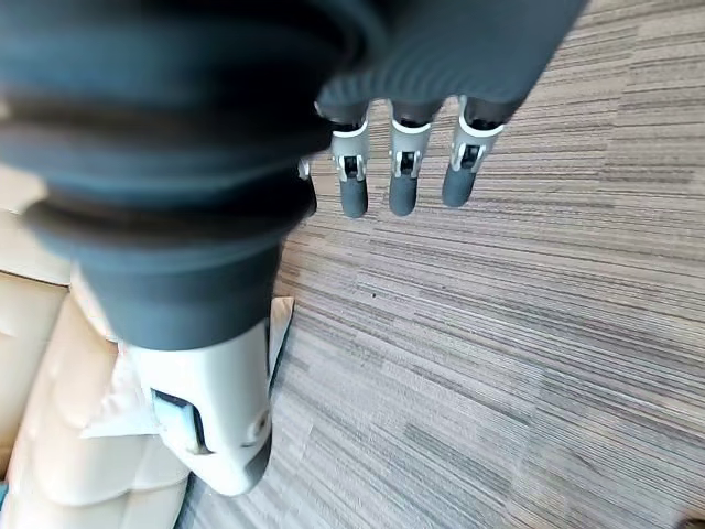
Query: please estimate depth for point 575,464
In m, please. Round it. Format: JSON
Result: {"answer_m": 0.50}
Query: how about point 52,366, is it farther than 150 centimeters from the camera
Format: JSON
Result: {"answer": false}
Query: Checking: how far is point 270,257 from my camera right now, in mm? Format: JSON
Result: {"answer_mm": 67}
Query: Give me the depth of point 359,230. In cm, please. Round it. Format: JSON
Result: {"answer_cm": 85}
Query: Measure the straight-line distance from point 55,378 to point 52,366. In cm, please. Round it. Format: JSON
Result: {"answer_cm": 5}
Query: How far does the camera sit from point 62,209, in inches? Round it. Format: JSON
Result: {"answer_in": 2}
